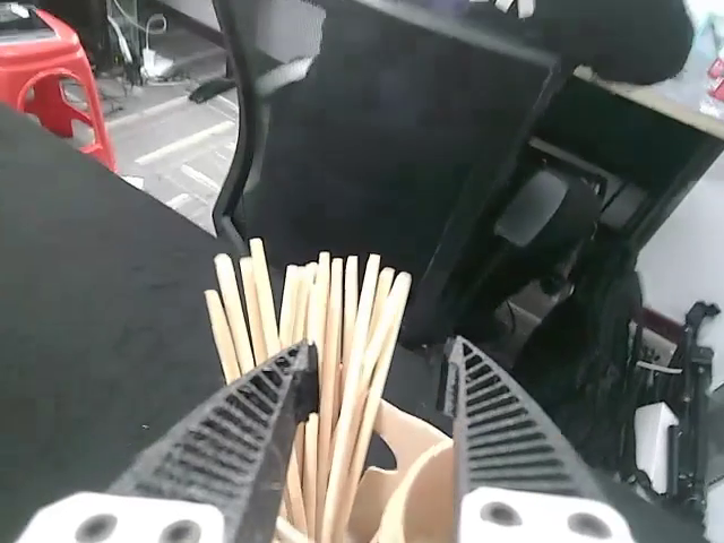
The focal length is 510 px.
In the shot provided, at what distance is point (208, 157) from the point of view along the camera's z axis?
1.43 m

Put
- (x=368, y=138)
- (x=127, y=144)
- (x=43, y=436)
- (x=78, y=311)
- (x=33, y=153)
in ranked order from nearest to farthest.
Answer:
(x=43, y=436) < (x=78, y=311) < (x=33, y=153) < (x=368, y=138) < (x=127, y=144)

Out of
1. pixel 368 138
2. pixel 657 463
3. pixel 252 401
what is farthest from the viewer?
pixel 657 463

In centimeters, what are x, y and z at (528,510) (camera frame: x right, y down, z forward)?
(2.4, 3.5, 7.3)

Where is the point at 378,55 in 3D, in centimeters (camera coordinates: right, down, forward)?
(2.1, -20.0, 49.6)

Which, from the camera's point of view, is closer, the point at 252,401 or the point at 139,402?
the point at 252,401

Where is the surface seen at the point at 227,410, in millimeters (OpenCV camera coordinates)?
(-24, 28, 98)

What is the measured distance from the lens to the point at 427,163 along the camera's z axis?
0.55 m

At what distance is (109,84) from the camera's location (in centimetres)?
156.2

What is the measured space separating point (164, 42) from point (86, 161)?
1.50 m

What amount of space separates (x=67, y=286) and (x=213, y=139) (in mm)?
1172

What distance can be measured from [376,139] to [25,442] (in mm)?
407

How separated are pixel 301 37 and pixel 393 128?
0.416 feet

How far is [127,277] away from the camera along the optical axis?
41.0cm

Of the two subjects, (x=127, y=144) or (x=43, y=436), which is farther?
(x=127, y=144)

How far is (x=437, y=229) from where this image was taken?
600mm

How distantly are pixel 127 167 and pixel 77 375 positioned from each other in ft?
3.65

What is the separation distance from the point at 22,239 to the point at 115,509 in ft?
1.36

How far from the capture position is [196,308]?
1.326 feet

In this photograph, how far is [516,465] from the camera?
0.283 feet

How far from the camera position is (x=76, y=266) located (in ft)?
1.34

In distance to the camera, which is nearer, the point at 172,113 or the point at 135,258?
the point at 135,258

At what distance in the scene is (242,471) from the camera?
3.36 inches
